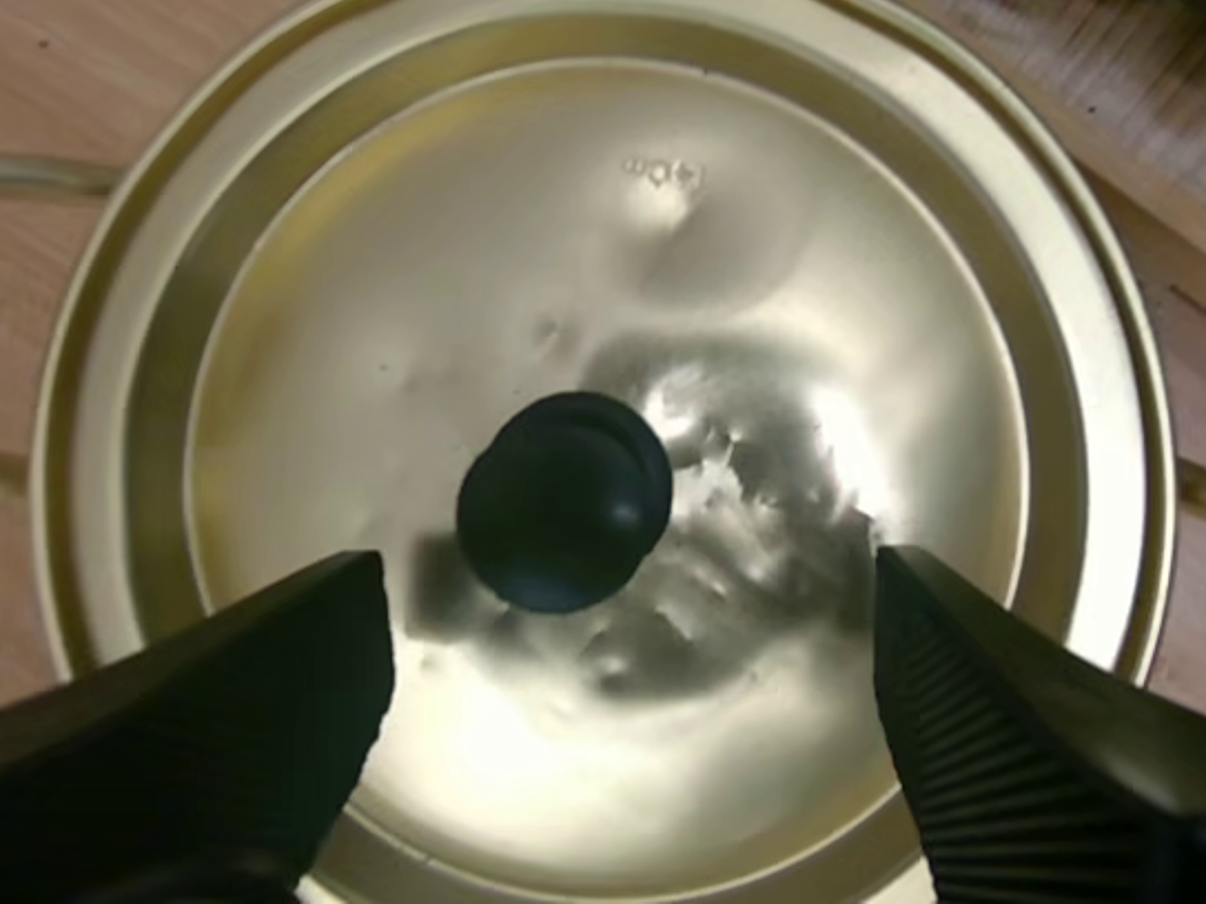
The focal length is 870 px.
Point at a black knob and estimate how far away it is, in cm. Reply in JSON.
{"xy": [566, 499], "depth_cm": 10.3}
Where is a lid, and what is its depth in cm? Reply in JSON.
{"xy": [650, 167], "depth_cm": 13.4}
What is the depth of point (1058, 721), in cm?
6.5
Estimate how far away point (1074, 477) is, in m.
0.13
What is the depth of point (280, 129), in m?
0.13
